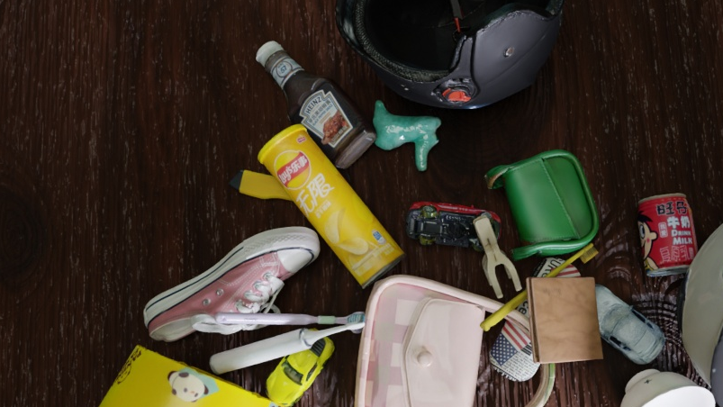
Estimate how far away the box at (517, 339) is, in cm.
102.6
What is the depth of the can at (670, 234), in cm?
102.3
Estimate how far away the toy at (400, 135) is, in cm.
108.0
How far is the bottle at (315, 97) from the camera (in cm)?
108.3
